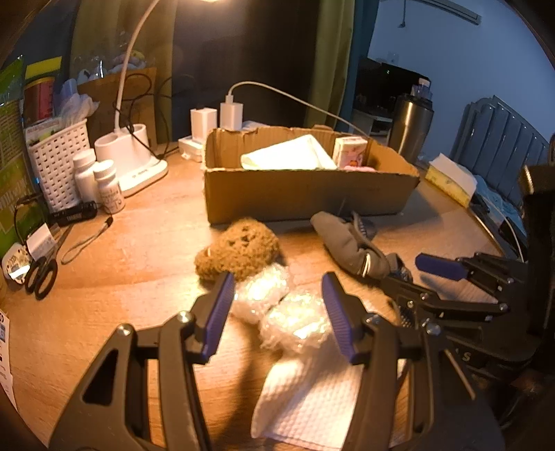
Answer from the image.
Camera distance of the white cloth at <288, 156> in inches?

Approx. 10.1 inches

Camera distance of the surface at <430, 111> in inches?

Approx. 11.8 inches

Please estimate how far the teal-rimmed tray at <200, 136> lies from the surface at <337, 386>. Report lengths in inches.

I'd need a view that shows the teal-rimmed tray, and this one doesn't.

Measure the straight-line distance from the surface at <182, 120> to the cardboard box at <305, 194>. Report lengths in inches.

Approx. 20.9 inches

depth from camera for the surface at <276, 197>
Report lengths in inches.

Approx. 8.0 inches

